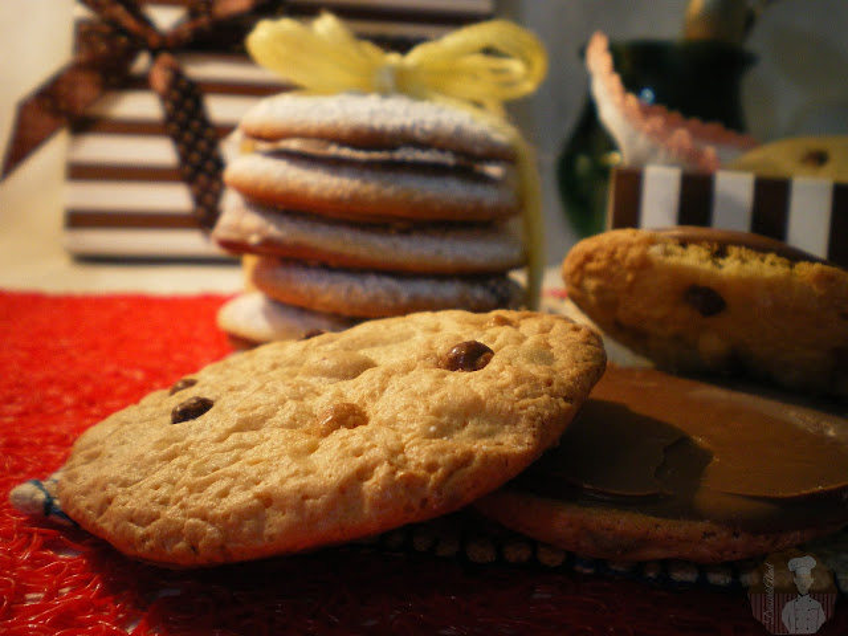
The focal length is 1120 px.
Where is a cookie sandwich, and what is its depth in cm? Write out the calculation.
Pixel: (331, 437)
Edge pixels: (65, 509), (602, 362)
Apparent size = √((602 − 65)² + (509 − 362)²) = 557 px
Real size ≈ 8.4 cm
Distance from the camera = focal length × real size / apparent size = 1120 × 8.4 / 557 = 16.9 cm
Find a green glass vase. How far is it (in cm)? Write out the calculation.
Pixel: (652, 84)
Edge pixels: (561, 194), (726, 43)
Apparent size = √((726 − 561)² + (194 − 43)²) = 224 px
Real size ≈ 6.9 cm
Distance from the camera = focal length × real size / apparent size = 1120 × 6.9 / 224 = 34.5 cm
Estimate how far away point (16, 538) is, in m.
0.18
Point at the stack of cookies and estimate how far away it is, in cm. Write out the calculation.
Pixel: (367, 215)
Edge pixels: (213, 231), (518, 199)
Apparent size = √((518 − 213)² + (231 − 199)²) = 307 px
Real size ≈ 6.5 cm
Distance from the camera = focal length × real size / apparent size = 1120 × 6.5 / 307 = 23.7 cm
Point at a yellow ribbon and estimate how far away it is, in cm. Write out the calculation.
Pixel: (423, 76)
Edge pixels: (261, 20), (531, 150)
Apparent size = √((531 − 261)² + (150 − 20)²) = 300 px
Real size ≈ 7.1 cm
Distance from the camera = focal length × real size / apparent size = 1120 × 7.1 / 300 = 26.5 cm
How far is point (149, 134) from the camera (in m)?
0.42
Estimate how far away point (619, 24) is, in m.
0.42
